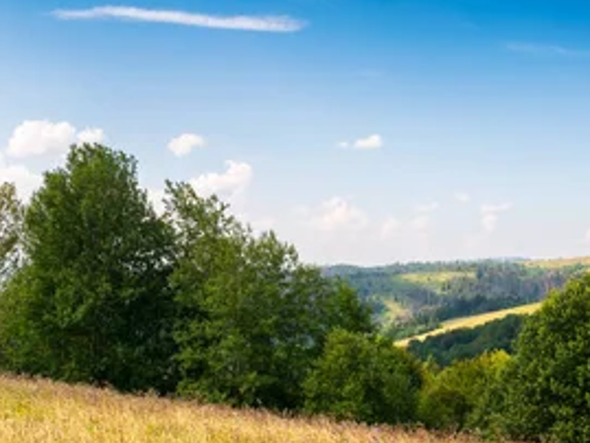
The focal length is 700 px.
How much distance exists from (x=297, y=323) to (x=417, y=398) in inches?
749

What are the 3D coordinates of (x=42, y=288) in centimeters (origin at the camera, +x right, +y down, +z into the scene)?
(-1271, 344, 3653)

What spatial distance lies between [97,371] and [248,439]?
97.4 ft

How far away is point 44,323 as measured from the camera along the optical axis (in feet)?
120

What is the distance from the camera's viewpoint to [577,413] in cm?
2718

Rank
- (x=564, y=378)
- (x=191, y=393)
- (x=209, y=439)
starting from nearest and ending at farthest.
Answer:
(x=209, y=439), (x=564, y=378), (x=191, y=393)

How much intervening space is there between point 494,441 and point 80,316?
25619mm

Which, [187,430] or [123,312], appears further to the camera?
[123,312]

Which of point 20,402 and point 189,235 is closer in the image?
point 20,402

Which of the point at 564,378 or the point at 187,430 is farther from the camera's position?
the point at 564,378

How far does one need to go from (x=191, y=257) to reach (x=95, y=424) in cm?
3065

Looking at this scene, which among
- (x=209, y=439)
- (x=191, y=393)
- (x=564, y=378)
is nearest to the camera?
(x=209, y=439)

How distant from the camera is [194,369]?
125ft

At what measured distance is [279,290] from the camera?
39.5 metres

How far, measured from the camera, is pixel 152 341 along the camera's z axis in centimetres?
3848

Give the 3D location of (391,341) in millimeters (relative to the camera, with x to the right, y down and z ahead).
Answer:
(7410, 9156, 52369)

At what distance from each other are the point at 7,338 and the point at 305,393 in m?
18.1

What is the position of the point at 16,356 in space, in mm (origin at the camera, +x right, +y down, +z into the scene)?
(-14791, 7263, 38481)

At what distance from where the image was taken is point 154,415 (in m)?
11.5

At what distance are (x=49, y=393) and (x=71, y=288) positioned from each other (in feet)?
69.7

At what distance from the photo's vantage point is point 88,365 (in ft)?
120

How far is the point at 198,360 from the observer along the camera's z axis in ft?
123

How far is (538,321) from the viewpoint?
99.9ft
